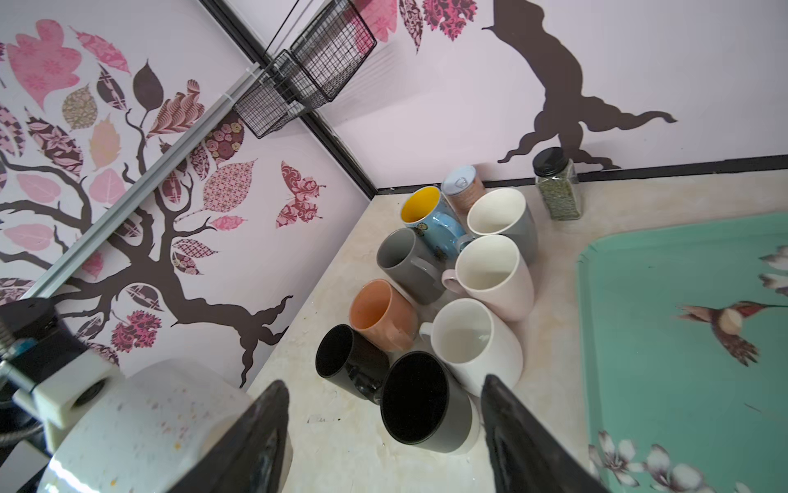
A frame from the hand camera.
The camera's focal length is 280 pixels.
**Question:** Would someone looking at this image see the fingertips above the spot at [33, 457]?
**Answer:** Yes.

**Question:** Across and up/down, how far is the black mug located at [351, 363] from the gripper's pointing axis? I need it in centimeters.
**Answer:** 4.3 centimetres to the left, 25.5 centimetres down.

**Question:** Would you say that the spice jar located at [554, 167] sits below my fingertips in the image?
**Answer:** No.

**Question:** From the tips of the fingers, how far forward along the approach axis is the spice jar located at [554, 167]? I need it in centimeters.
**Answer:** 30.3 centimetres.

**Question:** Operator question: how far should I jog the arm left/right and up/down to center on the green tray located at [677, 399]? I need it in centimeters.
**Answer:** 26.9 centimetres to the right, 15.1 centimetres down.

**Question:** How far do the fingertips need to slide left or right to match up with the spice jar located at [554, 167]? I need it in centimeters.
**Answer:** 23.3 centimetres to the right.

